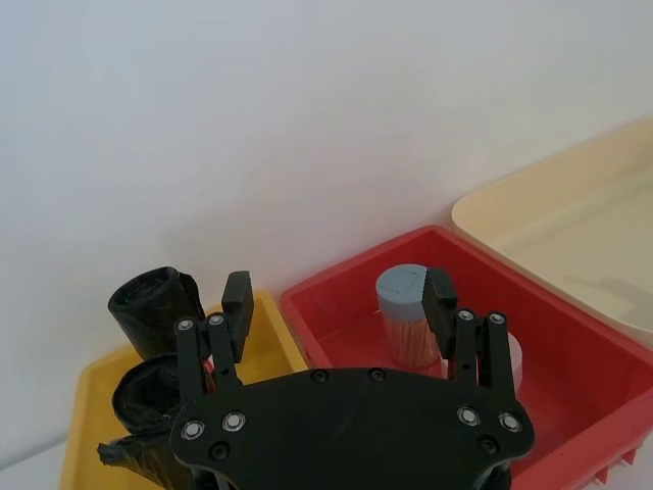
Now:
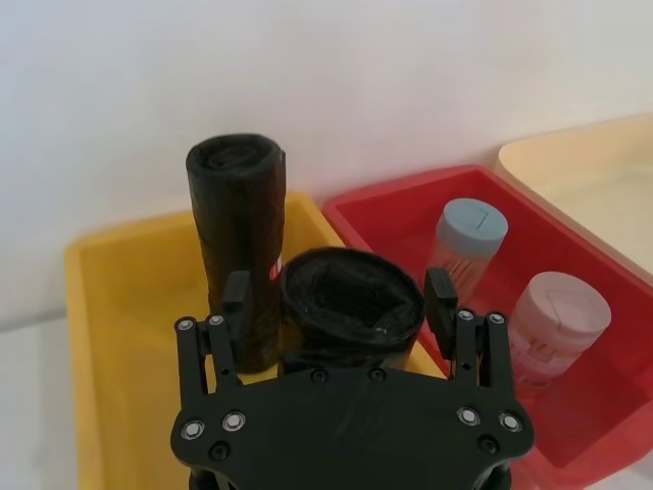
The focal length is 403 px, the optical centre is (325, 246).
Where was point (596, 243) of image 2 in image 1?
[537, 281]
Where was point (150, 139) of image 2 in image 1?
[115, 282]
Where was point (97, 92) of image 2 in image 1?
[67, 261]
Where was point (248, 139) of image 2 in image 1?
[159, 272]
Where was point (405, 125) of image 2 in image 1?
[340, 211]
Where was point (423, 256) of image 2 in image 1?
hidden
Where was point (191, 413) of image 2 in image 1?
on the gripper
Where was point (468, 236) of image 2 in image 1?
[395, 302]
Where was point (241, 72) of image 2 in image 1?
[170, 217]
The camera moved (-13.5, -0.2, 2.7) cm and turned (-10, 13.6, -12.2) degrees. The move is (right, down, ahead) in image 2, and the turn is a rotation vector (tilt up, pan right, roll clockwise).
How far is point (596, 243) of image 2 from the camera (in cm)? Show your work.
Match in image 1: (537, 281)
Lens distortion: small
Without the rotation = (537, 281) rotated by (10, -13.6, 12.2) degrees = (422, 241)
Shift in x = 422 - 596 = -174 px
Pixels from centre = 422 - 325 = 97 px
Depth = (focal length × move right - pixels from centre × move ahead) / shift = (403 × (-13.5) - 97 × 2.7) / (-174) = (-5440.5 - 261.9) / (-174) = -5702.4 / (-174) = 32.8 cm
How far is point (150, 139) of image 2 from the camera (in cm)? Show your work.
Match in image 1: (115, 282)
Lens distortion: small
Without the rotation = (115, 282) rotated by (10, -13.6, 12.2) degrees = (-25, 146)
Shift in x = -25 - 150 = -175 px
Pixels from centre = -25 - 325 = -350 px
Depth = (focal length × move right - pixels from centre × move ahead) / shift = (403 × (-13.5) - (-350) × 2.7) / (-175) = (-5440.5 - (-945)) / (-175) = -4495.5 / (-175) = 25.7 cm
